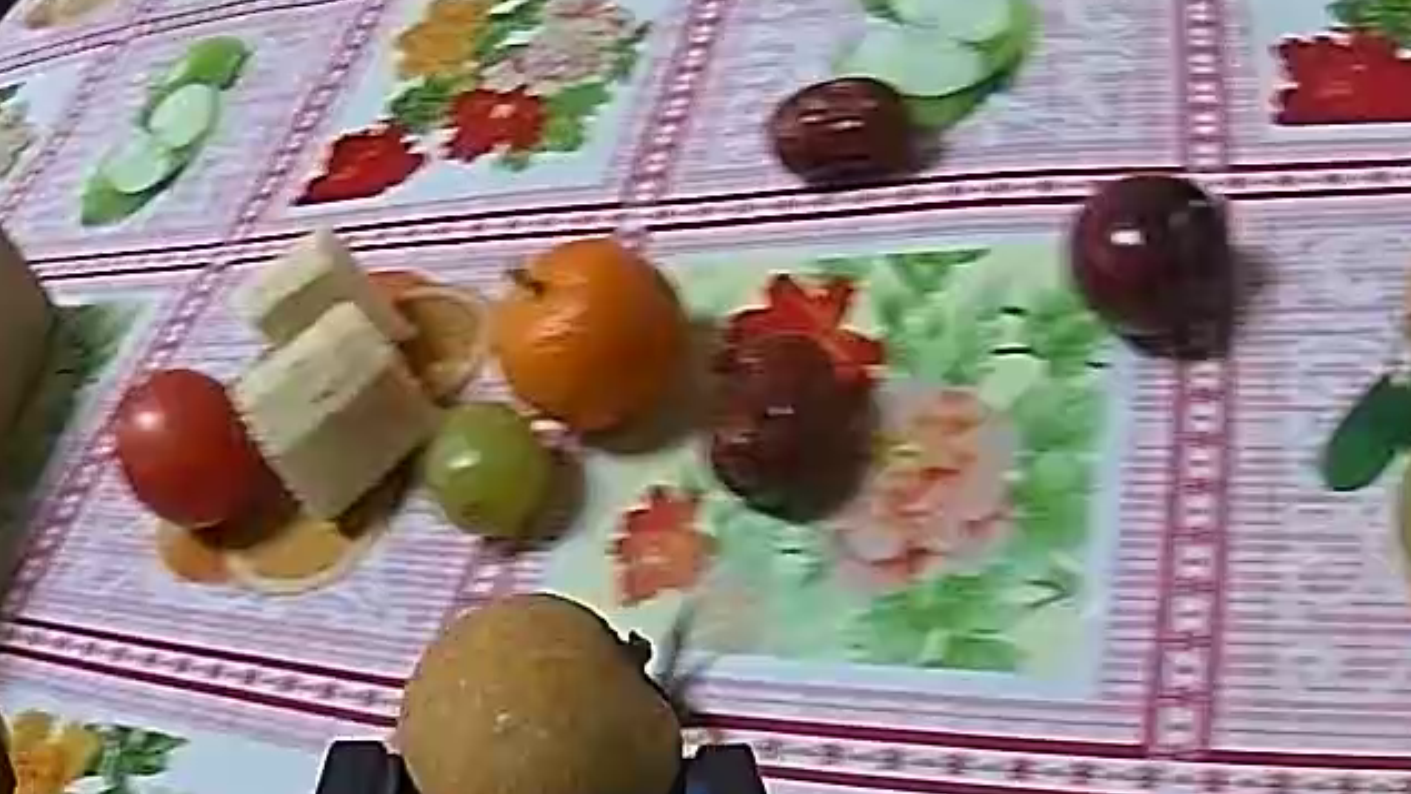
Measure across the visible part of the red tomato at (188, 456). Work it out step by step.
Physical span ≈ 3.5 cm
Endpoints: (145, 376), (224, 523)
Span in the image = √((224 - 145)² + (523 - 376)²) = 167 px
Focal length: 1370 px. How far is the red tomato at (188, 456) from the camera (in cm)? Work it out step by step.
Depth = focal length · physical span / span in the image = 1370 · 3.5 / 167 = 28.7 cm
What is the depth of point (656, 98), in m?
0.324
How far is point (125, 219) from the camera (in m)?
0.404
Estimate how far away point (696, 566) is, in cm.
23.1
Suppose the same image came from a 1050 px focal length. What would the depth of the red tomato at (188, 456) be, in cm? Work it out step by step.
Depth = focal length · physical span / span in the image = 1050 · 3.5 / 167 = 22.0 cm
